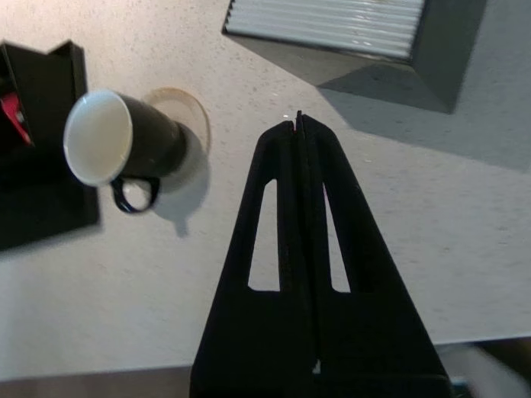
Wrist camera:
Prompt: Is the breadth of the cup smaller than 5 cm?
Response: no

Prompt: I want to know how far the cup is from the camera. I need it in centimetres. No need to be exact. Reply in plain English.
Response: Roughly 47 cm from the viewpoint.

